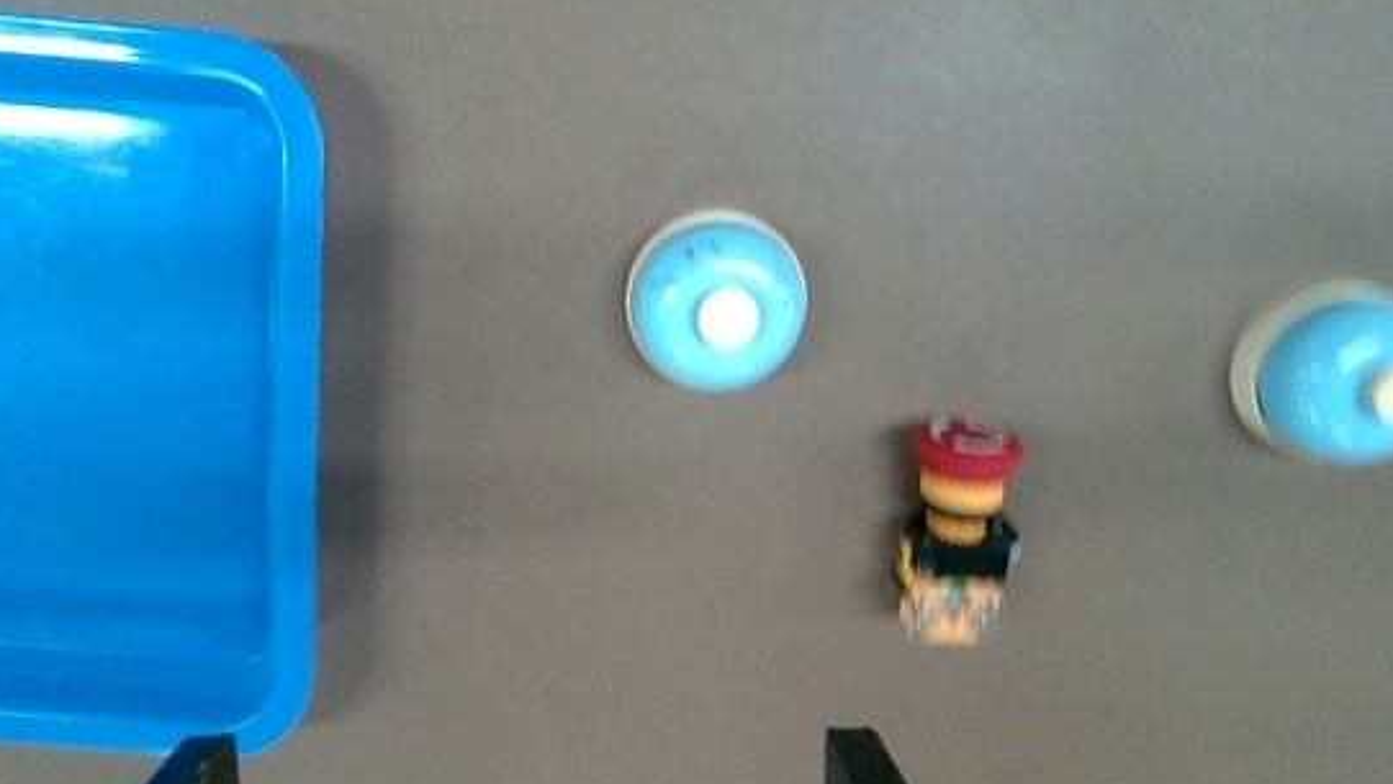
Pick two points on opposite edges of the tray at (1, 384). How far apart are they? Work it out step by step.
True span ≈ 26.2 cm
Opposite edges: (34, 742), (48, 20)
Apparent span = √((48 - 34)² + (742 - 20)²) = 722 px
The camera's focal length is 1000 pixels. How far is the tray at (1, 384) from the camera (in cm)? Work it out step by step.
Depth = focal length × true span / apparent span = 1000 × 26.2 / 722 = 36.3 cm
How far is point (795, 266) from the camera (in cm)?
34.1
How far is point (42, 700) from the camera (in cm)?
37.9
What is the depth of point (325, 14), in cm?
34.1
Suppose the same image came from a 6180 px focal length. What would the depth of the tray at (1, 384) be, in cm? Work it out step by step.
Depth = focal length × true span / apparent span = 6180 × 26.2 / 722 = 224.3 cm
